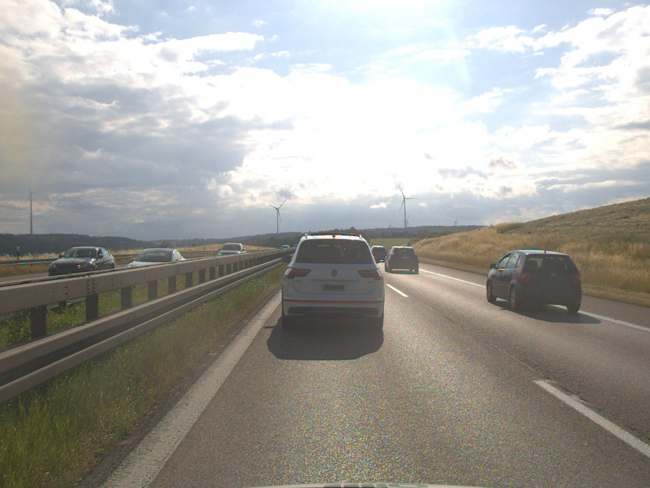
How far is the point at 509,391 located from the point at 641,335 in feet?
19.0

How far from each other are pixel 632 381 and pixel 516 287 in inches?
332

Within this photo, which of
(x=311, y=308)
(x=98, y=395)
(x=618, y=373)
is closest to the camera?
(x=98, y=395)

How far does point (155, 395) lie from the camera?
21.8ft

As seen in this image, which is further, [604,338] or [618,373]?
[604,338]

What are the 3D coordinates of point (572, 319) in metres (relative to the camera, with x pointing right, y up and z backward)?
(5.30, -1.53, -13.94)

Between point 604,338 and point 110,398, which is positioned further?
point 604,338

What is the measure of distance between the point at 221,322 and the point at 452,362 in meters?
4.50

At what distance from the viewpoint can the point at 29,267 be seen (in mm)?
36833

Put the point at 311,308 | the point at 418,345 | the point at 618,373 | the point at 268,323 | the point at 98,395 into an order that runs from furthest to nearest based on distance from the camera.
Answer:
the point at 268,323 > the point at 311,308 > the point at 418,345 > the point at 618,373 > the point at 98,395

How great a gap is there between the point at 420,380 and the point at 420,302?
9.89 m

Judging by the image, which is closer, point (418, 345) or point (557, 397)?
point (557, 397)

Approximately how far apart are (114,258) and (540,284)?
22.4 m

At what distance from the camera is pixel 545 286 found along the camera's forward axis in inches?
597

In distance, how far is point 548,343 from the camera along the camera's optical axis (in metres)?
10.4

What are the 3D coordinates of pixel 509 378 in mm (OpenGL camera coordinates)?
(2135, -1483, -7550)

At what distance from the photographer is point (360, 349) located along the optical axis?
31.4 ft

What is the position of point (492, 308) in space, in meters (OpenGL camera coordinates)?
(4.15, -1.52, -16.12)

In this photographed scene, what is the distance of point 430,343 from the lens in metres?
10.2

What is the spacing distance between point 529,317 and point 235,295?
21.0ft

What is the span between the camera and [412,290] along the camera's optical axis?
21943mm

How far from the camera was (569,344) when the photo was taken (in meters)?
10.3

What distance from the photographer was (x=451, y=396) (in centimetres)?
653
